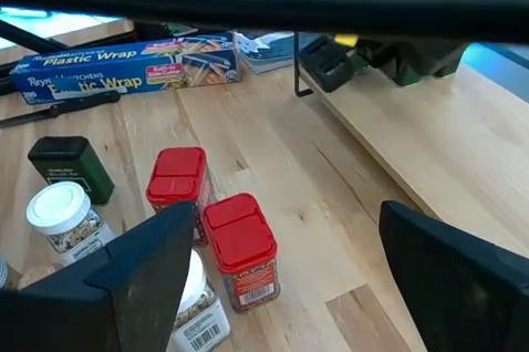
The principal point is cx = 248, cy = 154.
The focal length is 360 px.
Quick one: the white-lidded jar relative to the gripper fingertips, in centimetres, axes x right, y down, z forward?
(-15.6, 2.8, 16.2)
